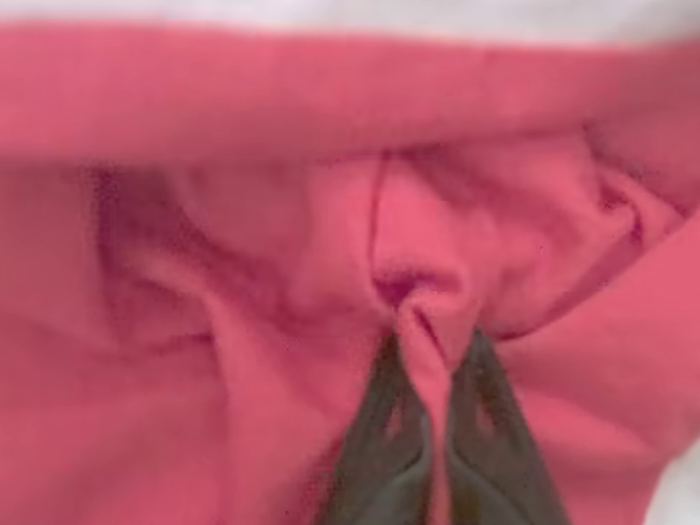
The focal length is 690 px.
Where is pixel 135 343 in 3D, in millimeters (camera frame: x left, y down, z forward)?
(34, 13, 114)

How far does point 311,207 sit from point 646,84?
5.2 cm

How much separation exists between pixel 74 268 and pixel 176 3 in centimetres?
4.2

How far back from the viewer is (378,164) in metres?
0.099

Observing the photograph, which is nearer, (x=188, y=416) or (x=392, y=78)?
(x=392, y=78)

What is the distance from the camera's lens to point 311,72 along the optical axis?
0.285 ft

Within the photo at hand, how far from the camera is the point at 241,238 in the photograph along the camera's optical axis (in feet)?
0.347

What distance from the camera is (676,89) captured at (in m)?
0.102

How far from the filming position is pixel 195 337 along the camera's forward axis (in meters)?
0.115

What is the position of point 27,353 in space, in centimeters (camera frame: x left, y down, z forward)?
(5.0, 1.4, 11.3)

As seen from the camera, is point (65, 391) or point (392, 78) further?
point (65, 391)

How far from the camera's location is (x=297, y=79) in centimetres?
8.7

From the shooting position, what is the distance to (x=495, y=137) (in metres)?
0.099

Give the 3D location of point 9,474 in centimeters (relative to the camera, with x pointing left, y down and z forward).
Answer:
(5.0, 3.2, 10.7)

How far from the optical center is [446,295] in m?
0.094

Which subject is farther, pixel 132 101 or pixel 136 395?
pixel 136 395

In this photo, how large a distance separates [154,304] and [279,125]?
4.1 cm

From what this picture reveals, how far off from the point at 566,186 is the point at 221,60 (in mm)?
53

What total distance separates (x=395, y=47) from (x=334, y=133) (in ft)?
0.044

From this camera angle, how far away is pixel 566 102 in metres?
0.095
